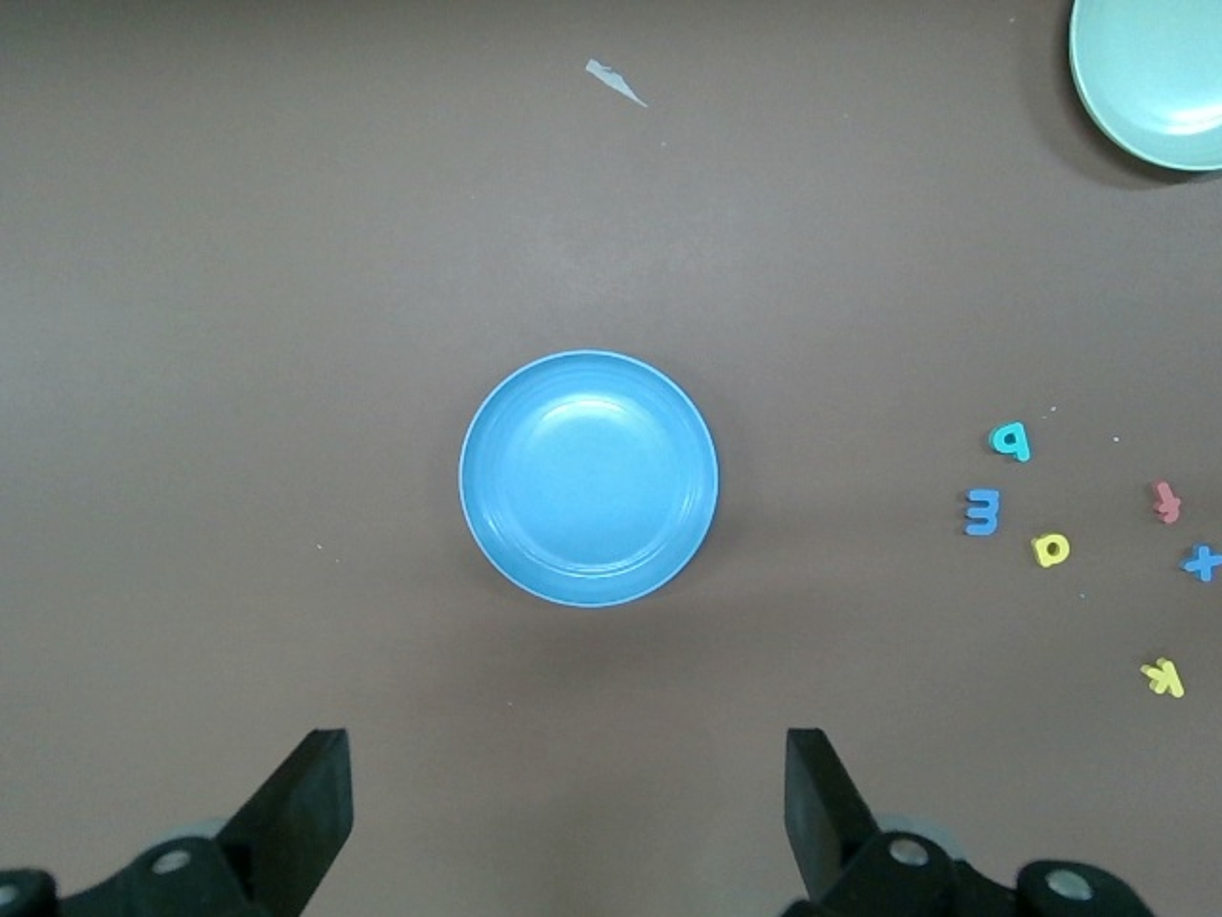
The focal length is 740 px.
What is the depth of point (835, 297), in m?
0.57
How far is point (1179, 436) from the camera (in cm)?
57.5
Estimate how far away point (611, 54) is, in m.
0.55
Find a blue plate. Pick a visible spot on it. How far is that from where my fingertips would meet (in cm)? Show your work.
Where the fingertips would meet: at (570, 746), depth ~ 16.4 cm
Blue plate: at (589, 478), depth ~ 57.6 cm
Forward = object depth - fingertip depth = 57.6 - 16.4 = 41.2 cm
Right of the fingertips ~ -1.1 cm
Down from the fingertips ~ -5.3 cm
Distance = sqrt(forward**2 + right**2 + down**2) = sqrt(41.2**2 + (-1.1)**2 + (-5.3)**2) = 41.6 cm
